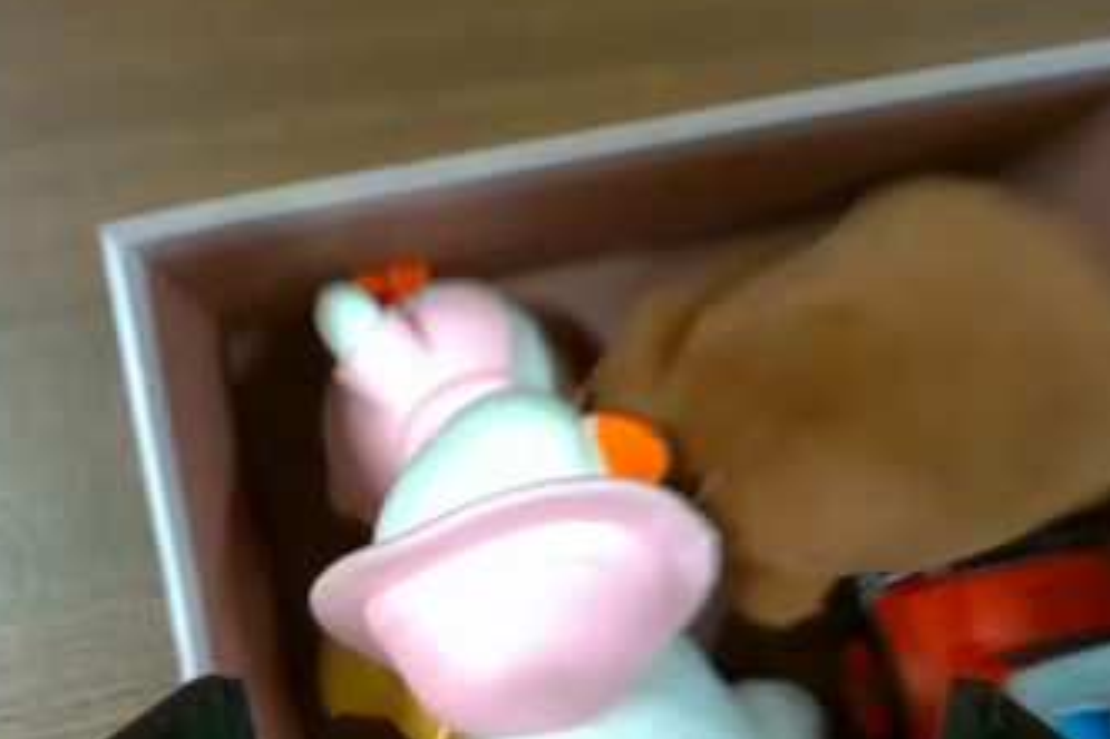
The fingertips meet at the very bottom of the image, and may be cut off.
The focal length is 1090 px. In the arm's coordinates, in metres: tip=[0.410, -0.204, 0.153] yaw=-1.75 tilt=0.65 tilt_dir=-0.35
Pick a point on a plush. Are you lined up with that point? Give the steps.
Plush: at (901, 379)
Where the gripper would land if lowered straight down: (531, 649)
Offset right in the image ~ 0.062 m
Offset up in the image ~ 0.046 m
Image right, in the arm's axes = (cos(yaw), sin(yaw)) = (cos(-1.75), sin(-1.75)) = (-0.178, -0.984)
Image up, in the arm's axes = (-sin(yaw), cos(yaw)) = (0.984, -0.178)
Move = offset right * image right + offset up * image up = 0.062 * (-0.178, -0.984) + 0.046 * (0.984, -0.178) = (0.034, -0.069) m
Goal = tip + move = (0.410, -0.204) + (0.034, -0.069) = (0.444, -0.273) m
Length of the move = sqrt(0.034**2 + (-0.069)**2) = 0.077 m
Lined up (within 0.02 m)? 0.077 >= 0.02, so no
